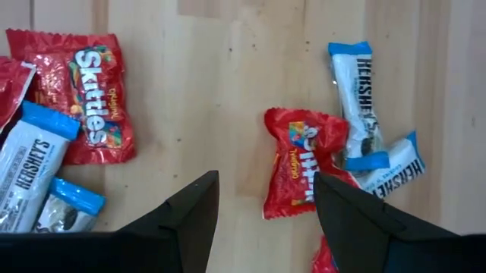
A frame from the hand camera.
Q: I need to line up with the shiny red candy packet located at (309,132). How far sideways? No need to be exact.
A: Should be 0.03 metres right.
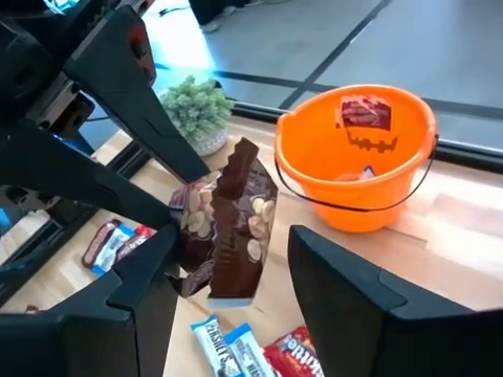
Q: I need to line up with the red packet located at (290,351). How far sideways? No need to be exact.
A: Should be 0.07 metres right.
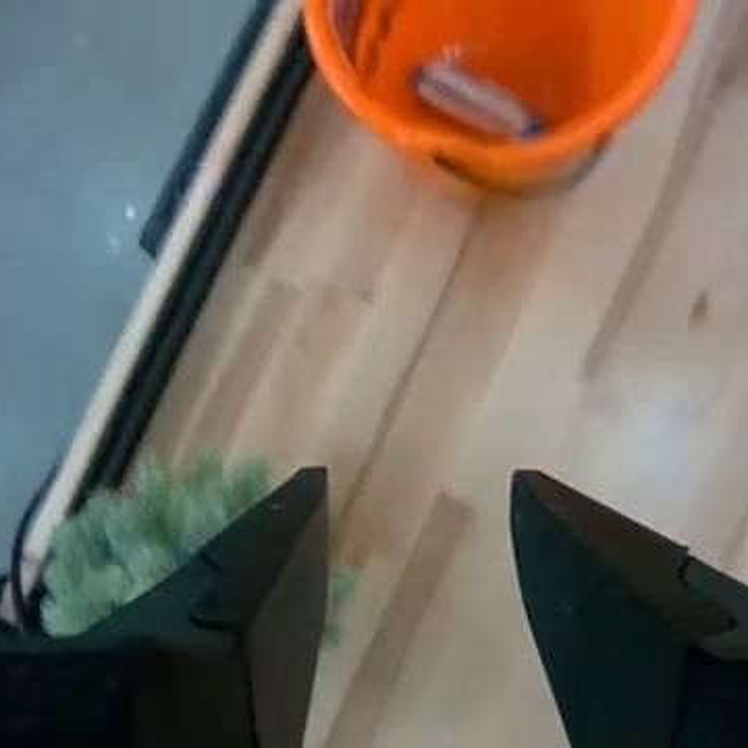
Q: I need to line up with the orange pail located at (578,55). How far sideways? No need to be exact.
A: Should be 0.11 metres right.
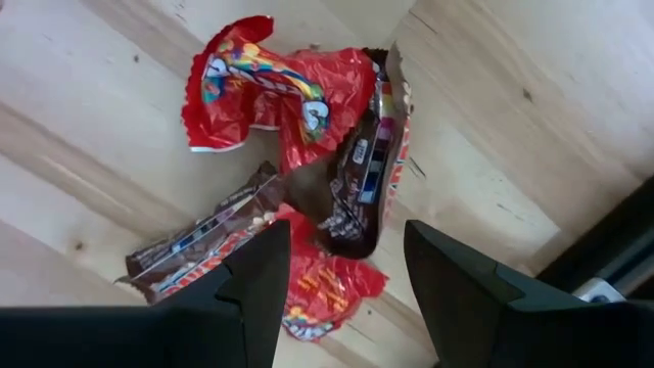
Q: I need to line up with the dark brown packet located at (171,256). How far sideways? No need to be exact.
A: Should be 0.08 metres left.
